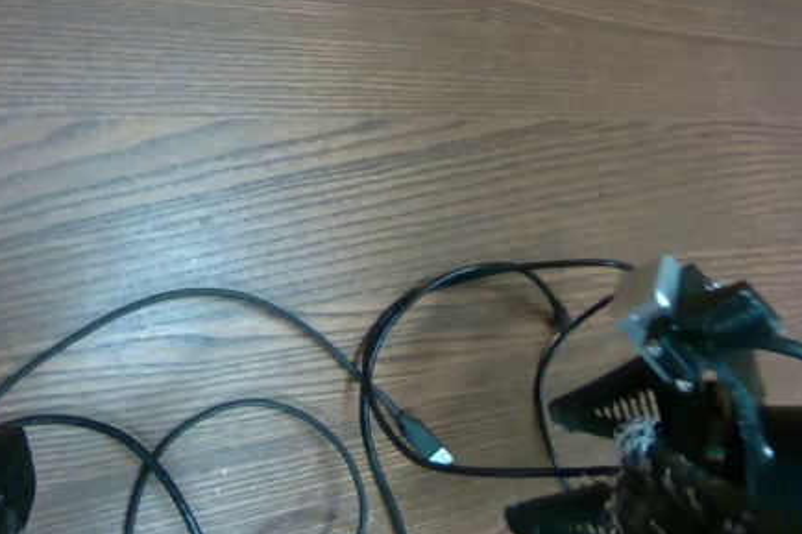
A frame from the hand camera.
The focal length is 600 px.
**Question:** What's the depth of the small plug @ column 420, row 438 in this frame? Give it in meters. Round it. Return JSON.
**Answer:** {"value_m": 0.38}

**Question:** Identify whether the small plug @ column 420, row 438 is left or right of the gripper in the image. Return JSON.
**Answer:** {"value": "right"}

